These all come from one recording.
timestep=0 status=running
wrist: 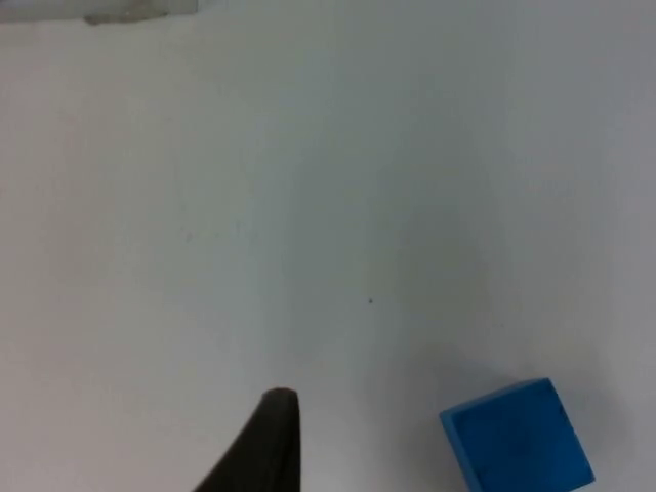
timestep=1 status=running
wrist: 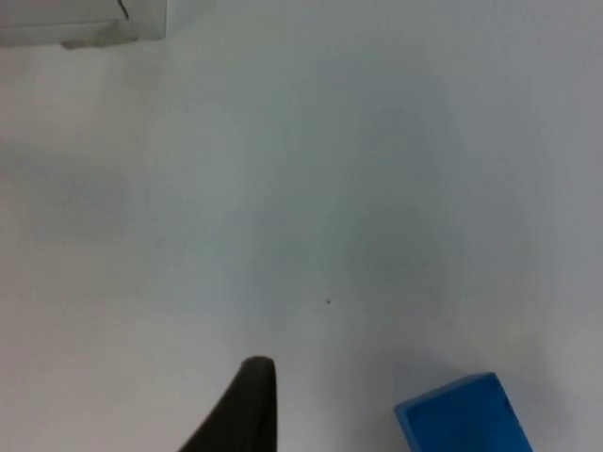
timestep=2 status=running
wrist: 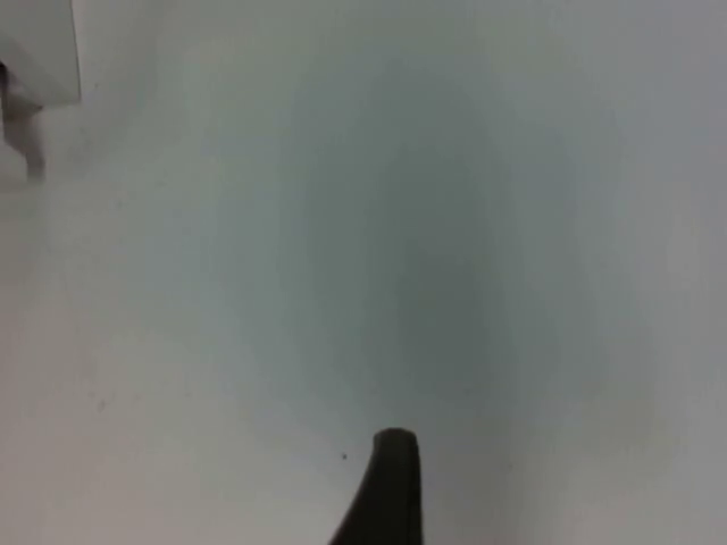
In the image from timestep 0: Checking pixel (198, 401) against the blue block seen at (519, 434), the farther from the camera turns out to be pixel (198, 401).
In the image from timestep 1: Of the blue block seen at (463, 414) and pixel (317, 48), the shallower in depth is the blue block seen at (463, 414).
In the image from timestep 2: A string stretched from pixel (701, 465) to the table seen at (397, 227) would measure 16.9 centimeters.
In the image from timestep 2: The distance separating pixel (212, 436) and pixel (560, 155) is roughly 21.0 centimeters.
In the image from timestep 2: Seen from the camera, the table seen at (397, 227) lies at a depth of 32.9 centimeters.
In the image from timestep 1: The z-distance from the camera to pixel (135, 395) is 34.2 centimeters.
